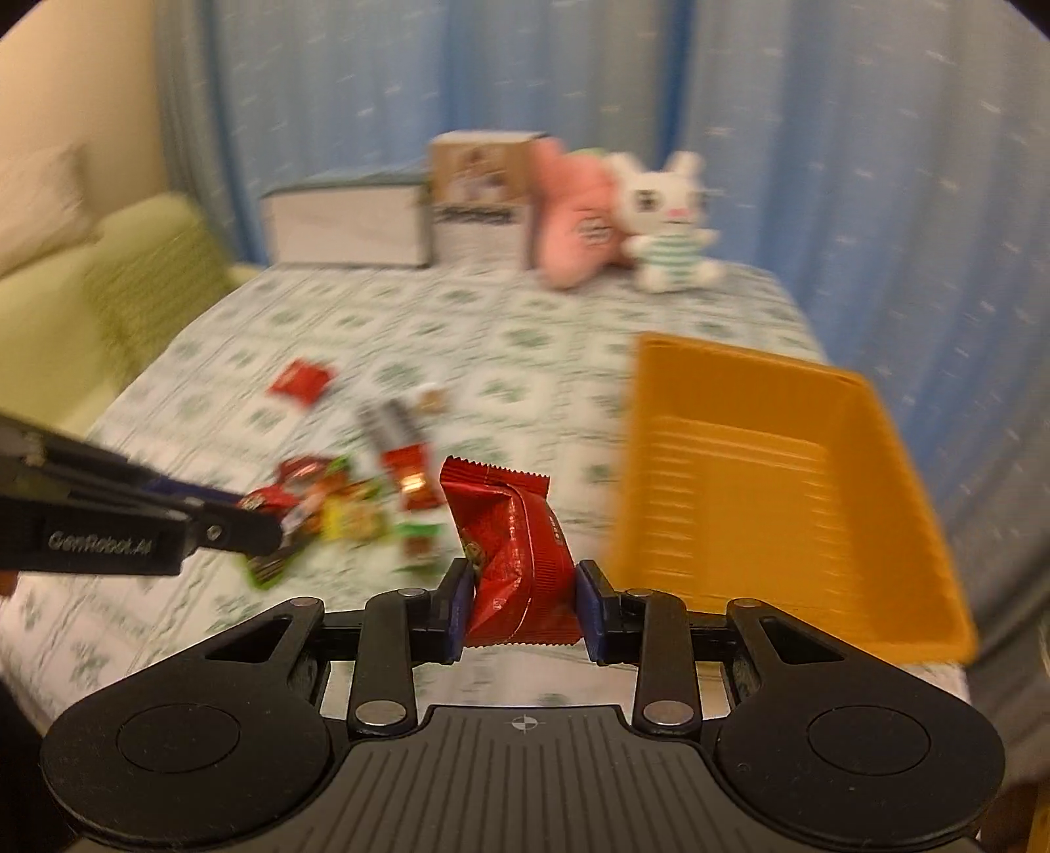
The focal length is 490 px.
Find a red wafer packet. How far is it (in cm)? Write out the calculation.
Position in the image: (516, 551)
Edges: (468, 557), (566, 543)
Apparent size = √((566 - 468)² + (557 - 543)²) = 99 px
Actual size ≈ 2.9 cm
Distance = focal length · actual size / apparent size = 490 · 2.9 / 99 = 14.4 cm
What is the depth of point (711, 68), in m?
0.524
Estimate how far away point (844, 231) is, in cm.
63.6
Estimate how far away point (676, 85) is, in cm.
57.2
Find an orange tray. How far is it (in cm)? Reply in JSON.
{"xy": [846, 420], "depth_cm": 34.8}
